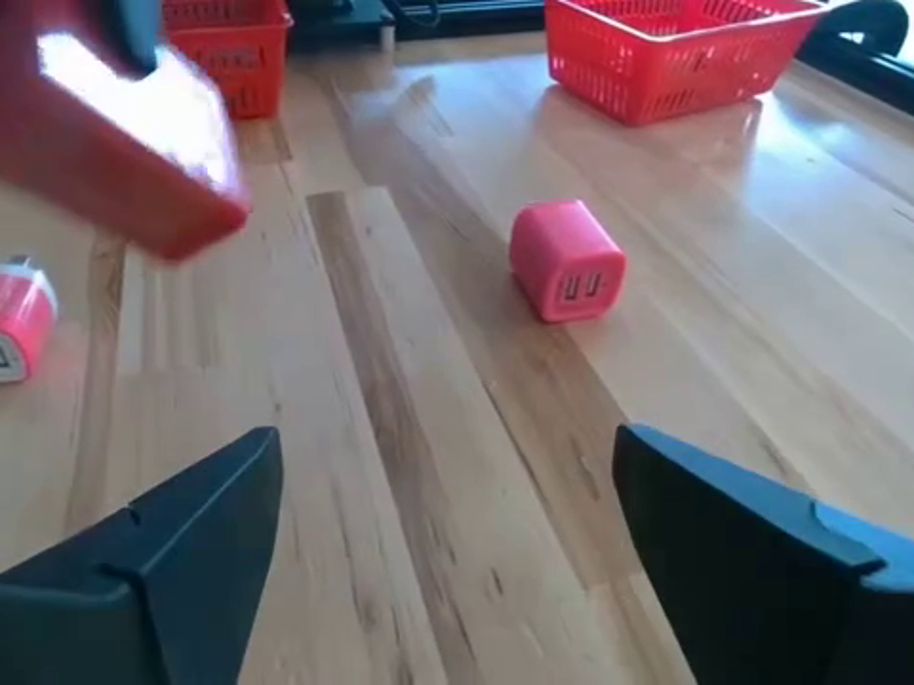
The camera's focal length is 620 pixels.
Operator: Is the pink cube charger seen at x=566, y=257 positioned to the left or right of the gripper in this frame?
Robot: right
Operator: how far to strafe and how far to raise or lower to aim at the red block seen at x=109, y=139
(in centimetres)
Robot: 6.4 centimeters left / 5.1 centimeters up
Operator: What is the depth gap between the gripper fingertips and the red block seen at x=109, y=139, along the approach direction only (centimetres)?
Robot: 2.2 centimeters
